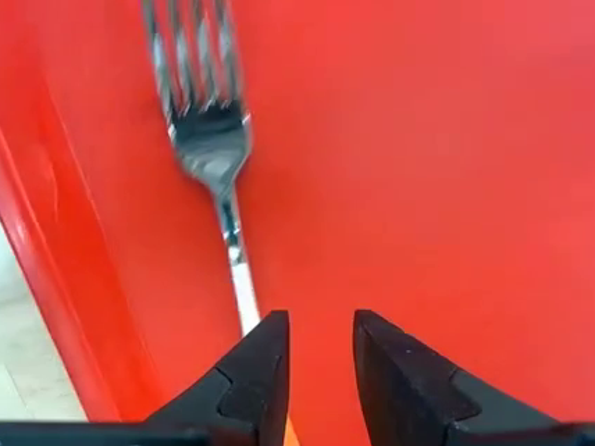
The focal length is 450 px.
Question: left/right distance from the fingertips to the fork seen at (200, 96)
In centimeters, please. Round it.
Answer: 4 cm to the left

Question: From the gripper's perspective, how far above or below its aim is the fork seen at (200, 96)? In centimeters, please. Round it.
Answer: 5 cm up

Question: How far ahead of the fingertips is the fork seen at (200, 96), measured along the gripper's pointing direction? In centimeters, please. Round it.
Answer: approximately 6 cm

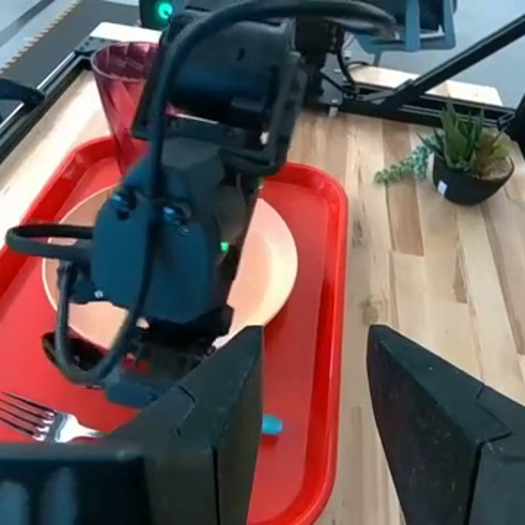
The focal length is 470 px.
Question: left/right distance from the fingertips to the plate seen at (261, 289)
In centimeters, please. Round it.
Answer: 3 cm to the left

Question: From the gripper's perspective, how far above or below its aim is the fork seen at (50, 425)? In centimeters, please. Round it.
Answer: 20 cm down

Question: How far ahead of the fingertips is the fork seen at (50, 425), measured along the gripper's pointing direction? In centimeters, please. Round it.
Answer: approximately 22 cm

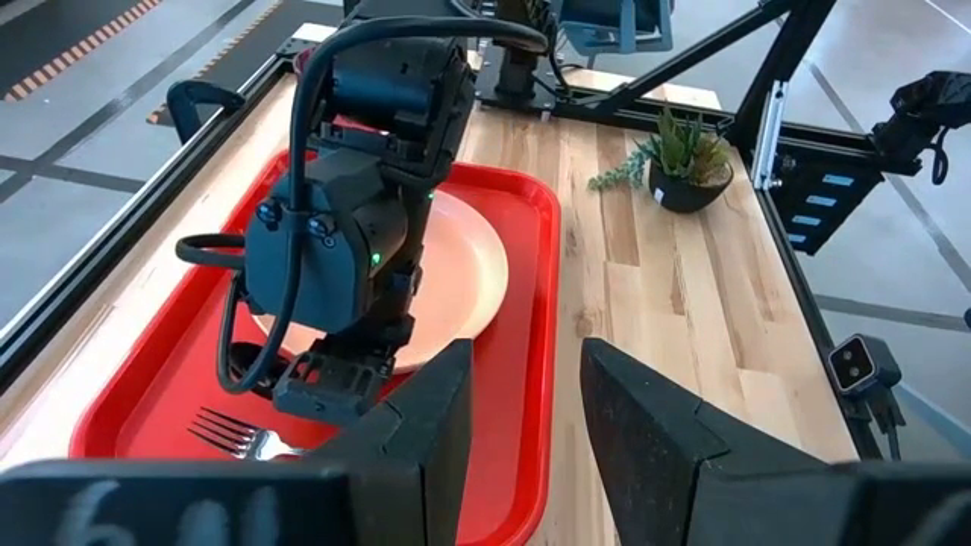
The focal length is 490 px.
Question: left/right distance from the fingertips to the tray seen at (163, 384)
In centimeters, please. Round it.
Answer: 28 cm to the left

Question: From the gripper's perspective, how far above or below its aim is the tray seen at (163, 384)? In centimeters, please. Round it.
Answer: 17 cm down

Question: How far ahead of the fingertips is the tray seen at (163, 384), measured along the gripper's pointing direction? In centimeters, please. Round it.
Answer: approximately 26 cm

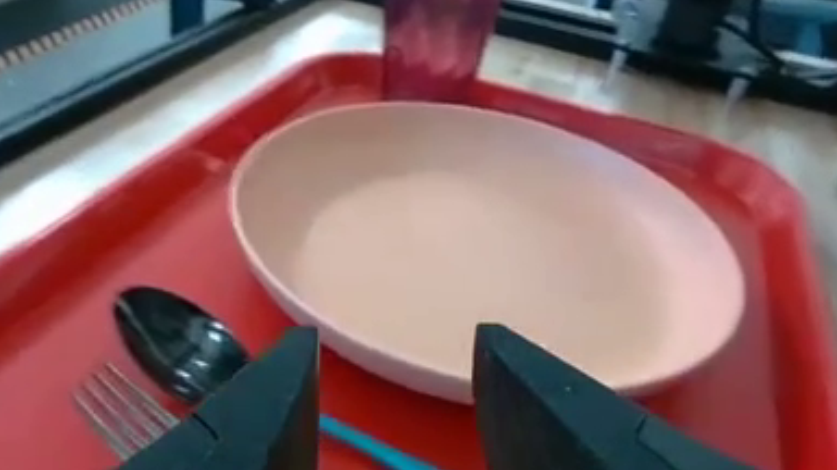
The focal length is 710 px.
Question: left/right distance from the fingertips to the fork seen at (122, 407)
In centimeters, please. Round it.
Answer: 10 cm to the left

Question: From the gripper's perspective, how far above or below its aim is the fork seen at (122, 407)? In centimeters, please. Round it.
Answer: 10 cm down

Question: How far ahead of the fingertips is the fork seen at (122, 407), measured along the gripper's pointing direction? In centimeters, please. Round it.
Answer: approximately 14 cm

